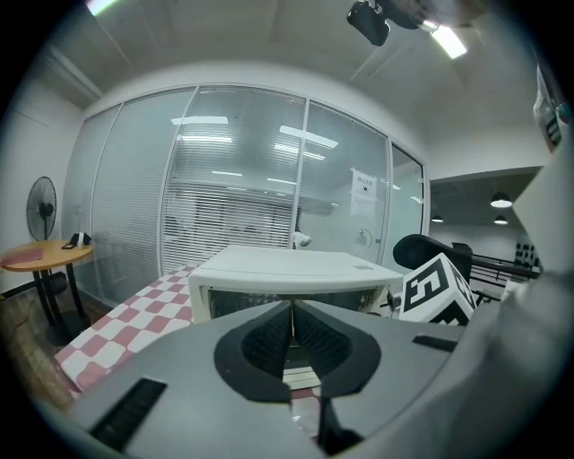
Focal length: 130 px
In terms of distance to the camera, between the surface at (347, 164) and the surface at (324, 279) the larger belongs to the surface at (347, 164).
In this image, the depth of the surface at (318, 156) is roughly 42.3 inches.
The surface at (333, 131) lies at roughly 42.9 inches from the camera.
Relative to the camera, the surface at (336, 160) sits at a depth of 43.8 inches.
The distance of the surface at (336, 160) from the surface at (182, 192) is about 52.1 inches.
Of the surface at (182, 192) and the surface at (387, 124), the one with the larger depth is the surface at (387, 124).
